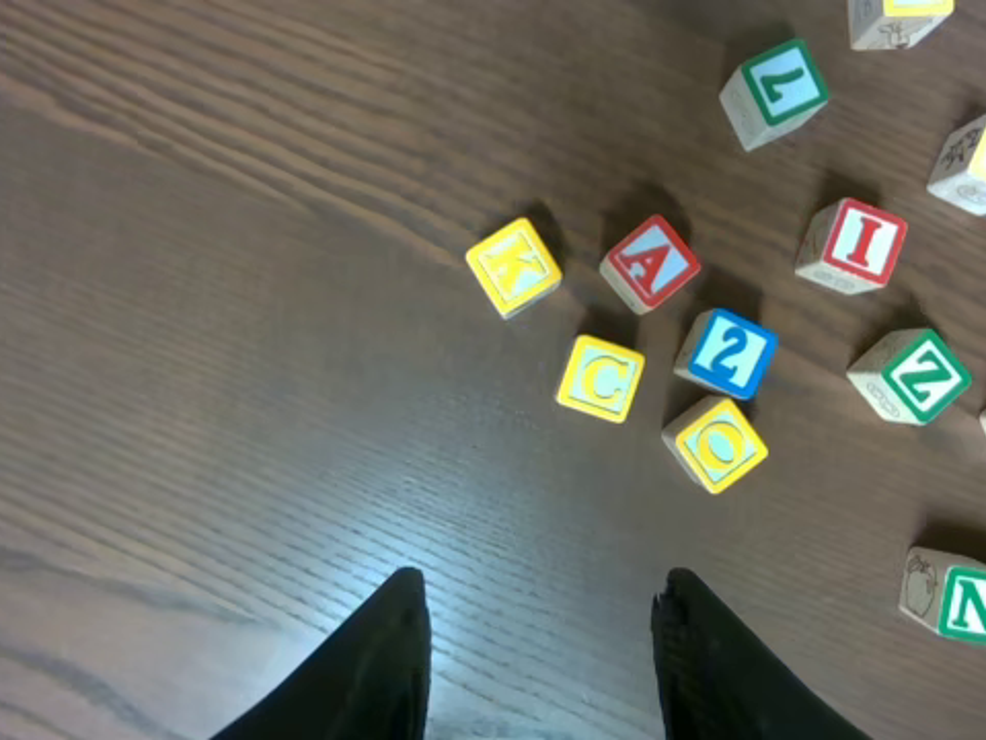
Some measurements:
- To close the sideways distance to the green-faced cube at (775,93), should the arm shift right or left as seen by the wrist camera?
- Right
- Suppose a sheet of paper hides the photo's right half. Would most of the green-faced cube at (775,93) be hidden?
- Yes
